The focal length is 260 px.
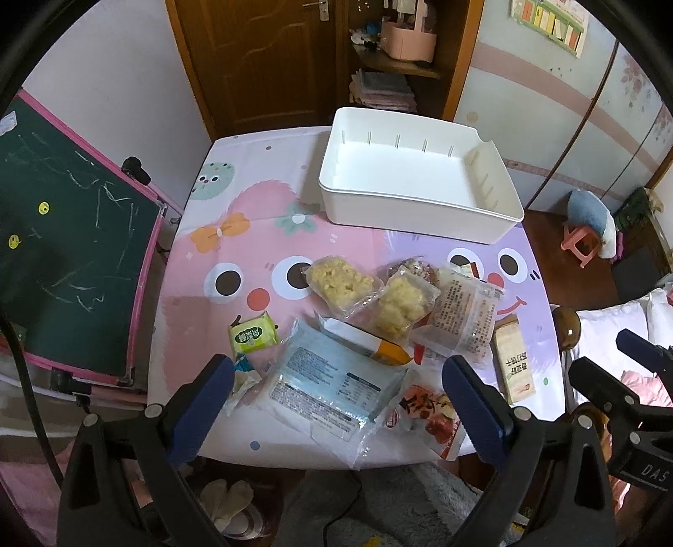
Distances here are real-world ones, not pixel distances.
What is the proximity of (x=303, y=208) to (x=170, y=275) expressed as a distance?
255 mm

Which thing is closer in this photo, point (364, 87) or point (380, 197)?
point (380, 197)

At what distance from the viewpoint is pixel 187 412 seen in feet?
0.221

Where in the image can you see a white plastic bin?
(496,213)

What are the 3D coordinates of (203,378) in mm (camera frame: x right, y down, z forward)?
(-49, 35, 84)

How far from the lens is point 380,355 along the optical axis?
0.921 ft

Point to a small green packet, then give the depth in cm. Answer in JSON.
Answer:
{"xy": [255, 335], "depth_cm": 31.8}

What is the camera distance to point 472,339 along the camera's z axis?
26.2 centimetres

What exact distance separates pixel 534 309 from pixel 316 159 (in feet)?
1.599

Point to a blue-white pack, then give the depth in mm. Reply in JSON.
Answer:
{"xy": [328, 378], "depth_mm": 284}

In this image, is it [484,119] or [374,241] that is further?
[484,119]

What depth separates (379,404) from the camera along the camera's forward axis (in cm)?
26.8

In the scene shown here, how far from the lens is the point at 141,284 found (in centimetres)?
51.8

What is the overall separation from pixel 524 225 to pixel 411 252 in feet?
4.572

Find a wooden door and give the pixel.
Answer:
(261, 62)

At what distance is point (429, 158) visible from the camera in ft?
1.548

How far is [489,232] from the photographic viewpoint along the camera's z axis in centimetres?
34.8

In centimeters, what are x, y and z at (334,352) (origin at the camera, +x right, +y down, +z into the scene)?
(0.0, 7.8, 29.6)

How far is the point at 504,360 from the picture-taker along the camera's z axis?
0.294 meters

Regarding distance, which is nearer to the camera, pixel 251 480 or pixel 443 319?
pixel 443 319

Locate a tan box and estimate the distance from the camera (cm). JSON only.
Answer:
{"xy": [515, 362], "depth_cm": 29.2}

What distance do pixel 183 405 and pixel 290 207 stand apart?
39.2 centimetres
